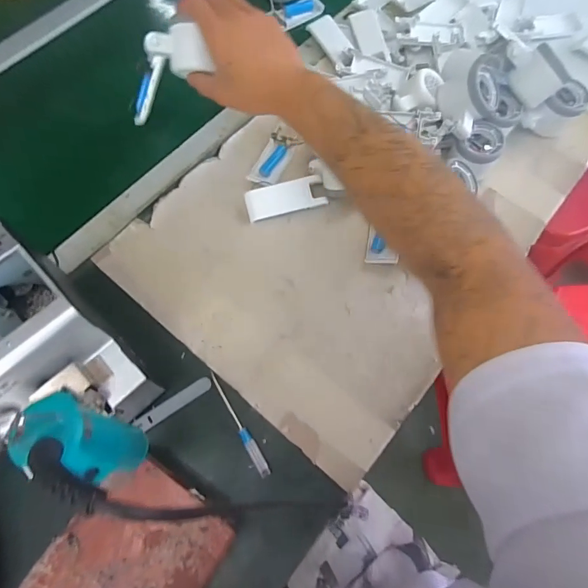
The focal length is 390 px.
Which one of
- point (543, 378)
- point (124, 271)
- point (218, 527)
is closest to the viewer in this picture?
point (543, 378)

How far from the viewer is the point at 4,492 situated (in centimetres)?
36.0

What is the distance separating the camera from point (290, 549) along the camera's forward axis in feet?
1.218

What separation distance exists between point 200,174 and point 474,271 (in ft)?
1.246

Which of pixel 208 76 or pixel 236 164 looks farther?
pixel 236 164

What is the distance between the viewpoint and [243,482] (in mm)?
387

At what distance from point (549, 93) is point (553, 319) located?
408 mm

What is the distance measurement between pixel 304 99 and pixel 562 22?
1.804 ft

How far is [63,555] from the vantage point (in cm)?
32.6

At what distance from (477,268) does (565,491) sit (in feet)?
0.449

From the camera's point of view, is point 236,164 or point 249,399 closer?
point 249,399

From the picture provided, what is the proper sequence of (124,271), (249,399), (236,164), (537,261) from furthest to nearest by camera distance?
1. (537,261)
2. (236,164)
3. (124,271)
4. (249,399)

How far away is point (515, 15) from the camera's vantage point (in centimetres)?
64.8

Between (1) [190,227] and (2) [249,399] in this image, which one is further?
(1) [190,227]

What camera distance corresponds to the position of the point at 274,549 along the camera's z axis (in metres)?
0.367

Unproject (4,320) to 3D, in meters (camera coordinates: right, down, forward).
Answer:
(-0.251, 0.023, 0.330)

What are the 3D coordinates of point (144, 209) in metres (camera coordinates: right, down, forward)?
(-0.192, -0.107, 0.496)

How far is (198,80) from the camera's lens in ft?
1.484

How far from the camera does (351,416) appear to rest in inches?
16.81

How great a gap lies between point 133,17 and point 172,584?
0.981 meters

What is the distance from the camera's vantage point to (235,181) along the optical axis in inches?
20.38

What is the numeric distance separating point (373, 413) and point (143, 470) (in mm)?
242

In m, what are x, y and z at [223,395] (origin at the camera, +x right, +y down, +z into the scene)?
(-0.078, 0.112, 0.422)
